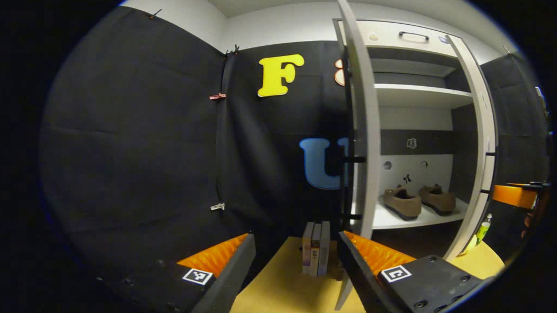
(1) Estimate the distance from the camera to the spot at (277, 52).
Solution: 93.3 centimetres
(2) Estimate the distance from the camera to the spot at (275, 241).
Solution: 100.4 centimetres
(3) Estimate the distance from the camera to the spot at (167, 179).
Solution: 63.7 centimetres
